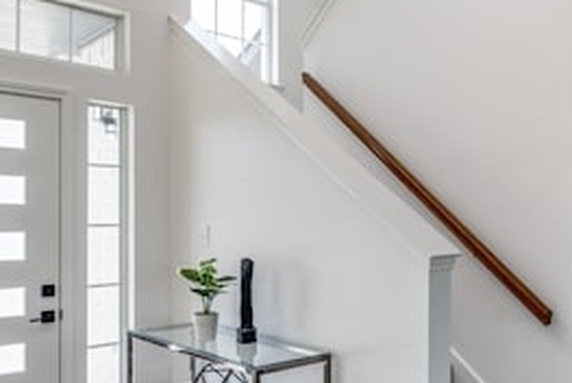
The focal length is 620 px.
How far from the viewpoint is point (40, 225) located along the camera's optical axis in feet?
11.3

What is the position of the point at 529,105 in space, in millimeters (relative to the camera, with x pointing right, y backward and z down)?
(1204, -2990, -417)

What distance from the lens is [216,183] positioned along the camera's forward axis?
11.3 feet

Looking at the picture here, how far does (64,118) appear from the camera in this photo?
3.55 meters

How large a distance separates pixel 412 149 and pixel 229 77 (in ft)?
3.62

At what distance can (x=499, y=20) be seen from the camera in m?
3.15

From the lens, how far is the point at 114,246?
12.3ft

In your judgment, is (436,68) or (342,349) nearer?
(342,349)

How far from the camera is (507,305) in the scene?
3038mm

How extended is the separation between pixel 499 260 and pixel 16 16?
284 cm

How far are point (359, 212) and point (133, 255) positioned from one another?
169cm

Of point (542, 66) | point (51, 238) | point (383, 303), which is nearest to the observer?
point (383, 303)

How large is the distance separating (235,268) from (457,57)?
5.40ft

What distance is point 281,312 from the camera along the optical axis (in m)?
2.93

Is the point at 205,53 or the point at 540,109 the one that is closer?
the point at 540,109

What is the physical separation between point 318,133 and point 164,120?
136cm

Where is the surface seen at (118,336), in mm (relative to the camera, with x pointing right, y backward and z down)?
(-966, -3711, 859)

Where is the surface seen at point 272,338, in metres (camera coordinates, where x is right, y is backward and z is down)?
(-0.05, -2.94, 0.71)

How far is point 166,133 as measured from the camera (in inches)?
153

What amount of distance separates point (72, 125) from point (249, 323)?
1.52m

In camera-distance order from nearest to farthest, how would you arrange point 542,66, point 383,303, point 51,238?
point 383,303
point 542,66
point 51,238

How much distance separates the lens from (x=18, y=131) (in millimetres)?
3414
